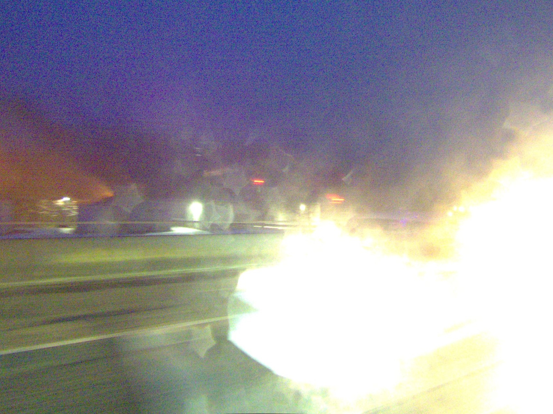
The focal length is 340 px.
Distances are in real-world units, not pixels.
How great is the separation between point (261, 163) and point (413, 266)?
13.4 metres

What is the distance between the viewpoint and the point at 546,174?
6.51 metres

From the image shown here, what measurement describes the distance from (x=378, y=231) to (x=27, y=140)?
44.9m

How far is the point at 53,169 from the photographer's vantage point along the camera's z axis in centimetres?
3899

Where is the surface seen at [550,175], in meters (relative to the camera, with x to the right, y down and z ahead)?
(5.06, -0.56, 6.48)

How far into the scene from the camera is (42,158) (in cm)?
3861

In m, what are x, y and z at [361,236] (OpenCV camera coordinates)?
(1.21, 0.41, 4.92)

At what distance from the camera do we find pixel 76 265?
6611mm

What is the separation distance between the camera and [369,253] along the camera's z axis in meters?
4.71

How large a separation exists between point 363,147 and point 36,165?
35832 mm

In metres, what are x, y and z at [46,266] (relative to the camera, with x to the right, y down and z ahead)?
(-4.40, 1.11, 6.36)

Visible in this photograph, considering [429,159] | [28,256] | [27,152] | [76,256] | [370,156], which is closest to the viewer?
[28,256]

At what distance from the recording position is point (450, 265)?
3.28 metres

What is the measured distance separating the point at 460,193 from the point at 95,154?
57250mm

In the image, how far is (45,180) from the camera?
4014 cm

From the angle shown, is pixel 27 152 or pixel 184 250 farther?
pixel 27 152

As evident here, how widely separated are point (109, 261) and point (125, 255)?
0.34 m

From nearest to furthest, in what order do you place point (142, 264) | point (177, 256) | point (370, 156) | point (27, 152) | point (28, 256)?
point (28, 256)
point (142, 264)
point (177, 256)
point (370, 156)
point (27, 152)

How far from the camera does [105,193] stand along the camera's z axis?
4033 centimetres

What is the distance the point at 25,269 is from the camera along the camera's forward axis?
617 centimetres

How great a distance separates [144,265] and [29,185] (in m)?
40.6

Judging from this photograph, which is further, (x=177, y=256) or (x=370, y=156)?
(x=370, y=156)

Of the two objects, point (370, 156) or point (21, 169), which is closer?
point (370, 156)
